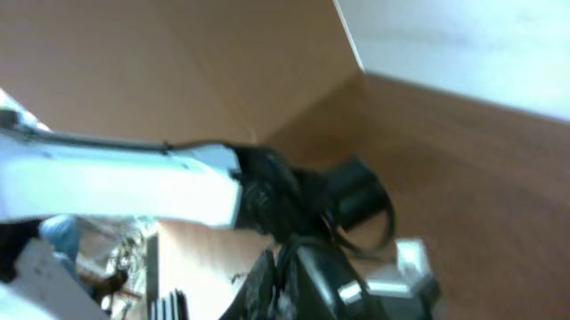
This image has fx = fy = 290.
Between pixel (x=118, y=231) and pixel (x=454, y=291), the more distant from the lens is pixel (x=118, y=231).
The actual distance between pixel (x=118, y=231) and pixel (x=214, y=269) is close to 2.169 metres.
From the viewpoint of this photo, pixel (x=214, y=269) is 0.617 metres away.
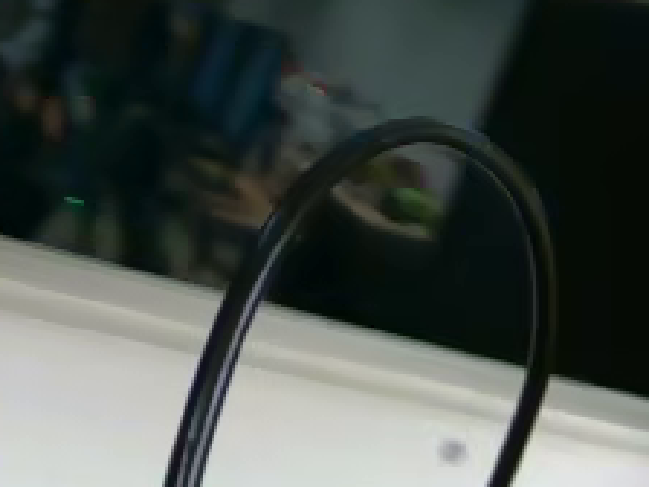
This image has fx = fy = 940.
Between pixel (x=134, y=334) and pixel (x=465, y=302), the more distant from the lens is pixel (x=465, y=302).
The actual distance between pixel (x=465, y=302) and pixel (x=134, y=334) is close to 0.262 metres.
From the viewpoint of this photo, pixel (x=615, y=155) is 0.768 metres away.
